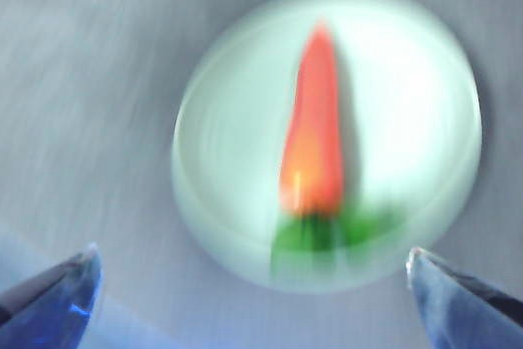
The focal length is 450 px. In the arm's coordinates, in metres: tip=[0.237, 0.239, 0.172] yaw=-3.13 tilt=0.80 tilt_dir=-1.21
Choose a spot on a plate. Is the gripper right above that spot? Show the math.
Plate: at (410, 106)
Going straight down, the gripper lands at: (341, 307)
Gap right in the image ≈ 0.054 m
Gap up in the image ≈ 0.123 m
Image right, in the arm's axes = (cos(yaw), sin(yaw)) = (cos(-3.13), sin(-3.13)) = (-1.000, -0.012)
Image up, in the arm's axes = (-sin(yaw), cos(yaw)) = (0.012, -1.000)
Move = gap right × image right + gap up × image up = 0.054 × (-1.000, -0.012) + 0.123 × (0.012, -1.000) = (-0.053, -0.124) m
Goal = tip + move = (0.237, 0.239) + (-0.053, -0.124) = (0.184, 0.115) m
Distance to move = √((-0.053)² + (-0.124)²) = 0.135 m
Lined up (within 0.02 m)? 0.135 ≥ 0.02, so no
